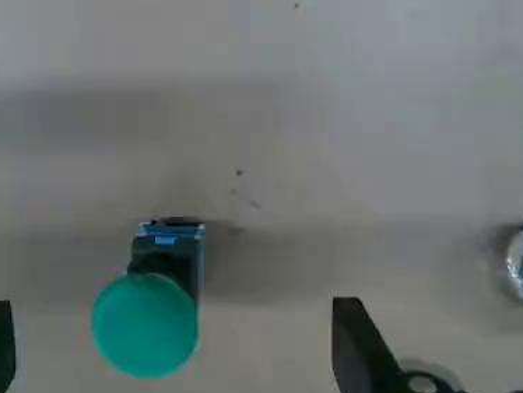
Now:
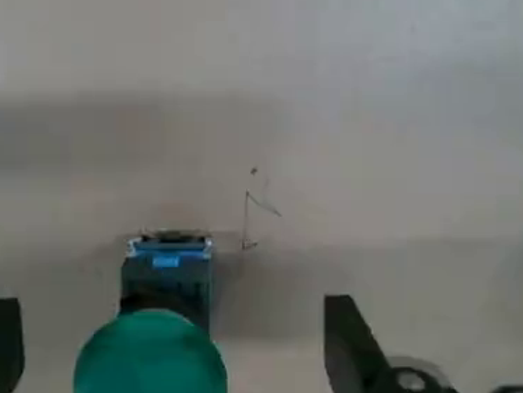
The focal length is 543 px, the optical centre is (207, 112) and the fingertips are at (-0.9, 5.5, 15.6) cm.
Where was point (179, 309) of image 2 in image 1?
[169, 274]
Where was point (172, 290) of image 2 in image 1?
[166, 261]
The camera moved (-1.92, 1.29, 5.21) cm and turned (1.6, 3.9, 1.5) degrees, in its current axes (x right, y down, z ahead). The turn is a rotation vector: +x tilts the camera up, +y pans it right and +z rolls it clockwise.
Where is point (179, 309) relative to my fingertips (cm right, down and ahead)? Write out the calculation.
Same point in image 1: (169, 274)
Lens distortion: small
With the camera's turn undone = (169, 274) rotated by (-1.6, -3.9, -1.5) degrees = (136, 293)
Disparity in x = 136 − 179 = -43 px
Pixels from centre = 136 − 207 = -71 px
Depth = (focal length × move right − pixels from centre × move ahead) ÷ disparity = (543 × (-1.92) − (-71) × 5.21) ÷ (-43) = (-1042.56 − (-369.91)) ÷ (-43) = -672.65 ÷ (-43) = 15.6 cm
Right of the camera = (x − centre x) × depth ÷ focal length = (179 − 207) × 15.6 ÷ 543 = -0.8 cm
Down from the camera = (y − centre y) × depth ÷ focal length = (309 − 112) × 15.6 ÷ 543 = 5.7 cm
Offset = (right, down, depth) − fingertips = (-0.8, 5.7, 15.6) − (-0.9, 5.5, 15.6) = (0.1, 0.2, 0.0) cm
Would closing now pinch that exact spot? yes
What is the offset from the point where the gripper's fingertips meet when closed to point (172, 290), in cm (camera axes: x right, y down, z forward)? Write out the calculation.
Same point in image 1: (166, 261)
Lens distortion: small
With the camera's turn undone = (166, 261) rotated by (-1.6, -3.9, -1.5) degrees = (132, 280)
Disparity in x = 132 − 172 = -40 px
Pixels from centre = 132 − 207 = -75 px
Depth = (focal length × move right − pixels from centre × move ahead) ÷ disparity = (543 × (-1.92) − (-75) × 5.21) ÷ (-40) = (-1042.56 − (-390.75)) ÷ (-40) = -651.81 ÷ (-40) = 16.3 cm
Right of the camera = (x − centre x) × depth ÷ focal length = (172 − 207) × 16.3 ÷ 543 = -1.1 cm
Down from the camera = (y − centre y) × depth ÷ focal length = (290 − 112) × 16.3 ÷ 543 = 5.3 cm
Offset = (right, down, depth) − fingertips = (-1.1, 5.3, 16.3) − (-0.9, 5.5, 15.6) = (-0.2, -0.2, 0.7) cm
Would closing now pinch that exact spot? maybe
